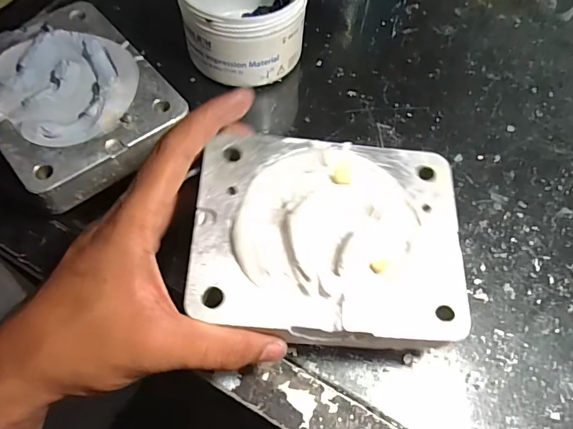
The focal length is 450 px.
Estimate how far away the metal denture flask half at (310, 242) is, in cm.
23.8
